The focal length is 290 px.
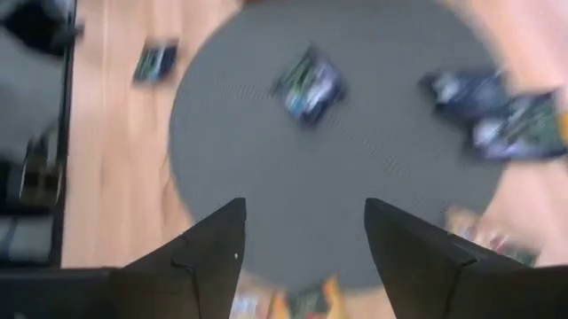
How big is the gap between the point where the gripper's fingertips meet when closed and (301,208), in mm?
191

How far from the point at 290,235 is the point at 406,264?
0.222 metres

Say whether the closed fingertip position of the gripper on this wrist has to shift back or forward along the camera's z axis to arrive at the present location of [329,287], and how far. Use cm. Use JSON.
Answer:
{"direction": "forward", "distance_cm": 15.9}

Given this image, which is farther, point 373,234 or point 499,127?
point 499,127

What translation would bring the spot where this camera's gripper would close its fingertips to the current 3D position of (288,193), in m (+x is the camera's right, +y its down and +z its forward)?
(-0.003, 0.016, 0.196)

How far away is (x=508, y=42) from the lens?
0.287 m

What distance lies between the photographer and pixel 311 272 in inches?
10.96

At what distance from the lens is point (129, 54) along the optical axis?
1.385ft

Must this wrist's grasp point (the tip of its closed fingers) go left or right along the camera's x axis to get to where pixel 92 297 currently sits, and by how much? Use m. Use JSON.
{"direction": "left", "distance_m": 0.033}

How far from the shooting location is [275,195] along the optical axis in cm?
30.8

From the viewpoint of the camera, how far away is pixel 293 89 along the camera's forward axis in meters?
0.328

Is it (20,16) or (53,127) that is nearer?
(53,127)

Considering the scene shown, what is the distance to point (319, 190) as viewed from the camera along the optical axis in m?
0.297

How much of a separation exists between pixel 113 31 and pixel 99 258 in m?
0.339

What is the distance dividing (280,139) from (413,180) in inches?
5.61

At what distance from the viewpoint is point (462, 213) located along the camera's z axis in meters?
0.256

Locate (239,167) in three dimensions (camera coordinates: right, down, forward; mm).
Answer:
(-48, 8, 327)

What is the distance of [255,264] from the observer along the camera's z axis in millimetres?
295

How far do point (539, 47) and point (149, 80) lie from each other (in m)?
0.448

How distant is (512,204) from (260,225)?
0.235m

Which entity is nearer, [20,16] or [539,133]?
[539,133]

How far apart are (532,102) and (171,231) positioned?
1.271 feet

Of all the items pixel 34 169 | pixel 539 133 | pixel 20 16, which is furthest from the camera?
pixel 20 16

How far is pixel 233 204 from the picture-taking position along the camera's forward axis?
0.097 m

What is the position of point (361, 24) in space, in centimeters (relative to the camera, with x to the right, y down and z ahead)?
(9.3, -16.0, 33.3)

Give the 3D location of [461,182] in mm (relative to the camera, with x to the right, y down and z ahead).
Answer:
(166, 19, 264)

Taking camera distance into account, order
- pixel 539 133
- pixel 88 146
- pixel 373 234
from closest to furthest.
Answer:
1. pixel 373 234
2. pixel 539 133
3. pixel 88 146
